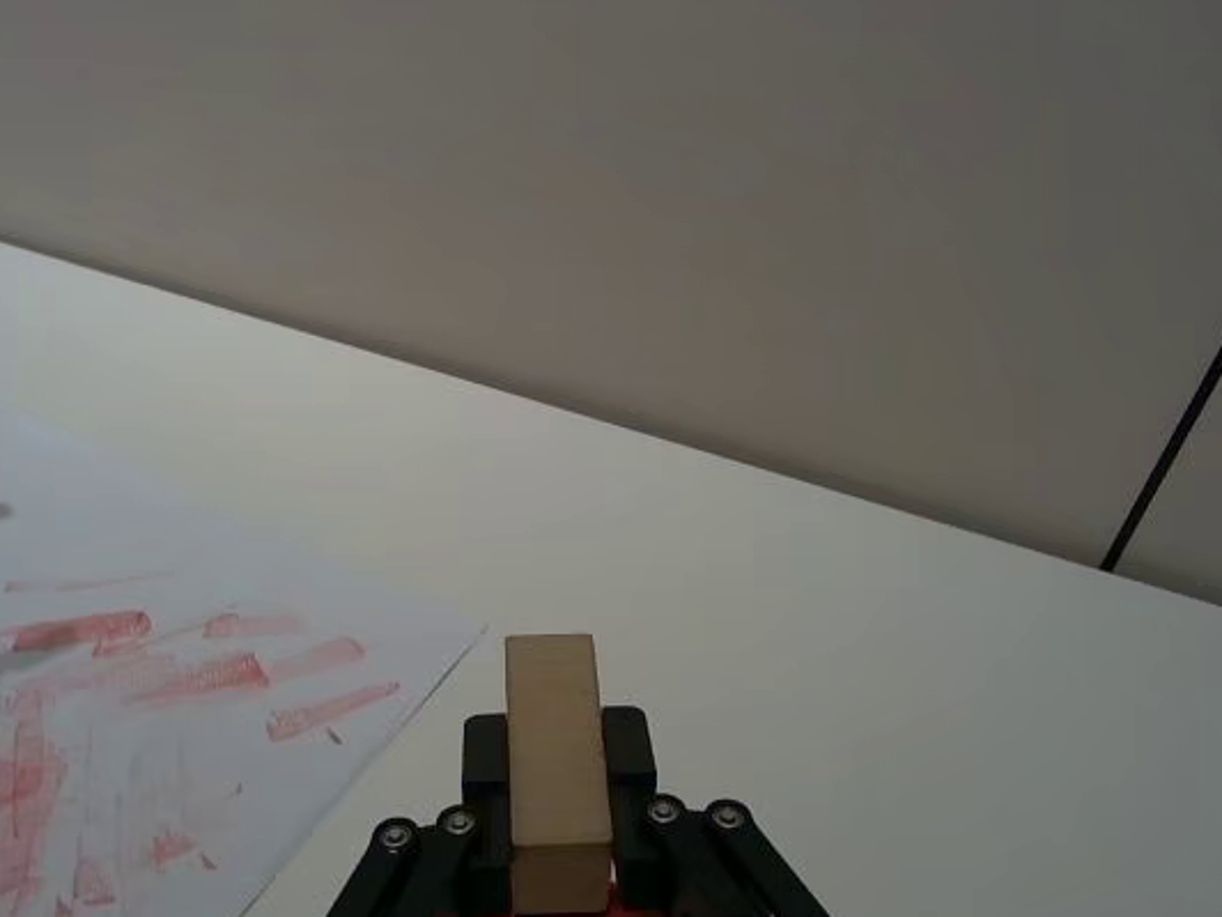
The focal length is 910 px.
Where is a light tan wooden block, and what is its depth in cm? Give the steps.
Position in the image: (557, 764)
Opposite edges: (509, 776), (608, 773)
Size in the image = √((608 - 509)² + (776 - 773)²) = 99 px
Real size ≈ 1.7 cm
Distance = focal length × real size / size in the image = 910 × 1.7 / 99 = 15.6 cm
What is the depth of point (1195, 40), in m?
0.294
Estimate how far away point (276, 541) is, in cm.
35.0
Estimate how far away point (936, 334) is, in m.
0.368
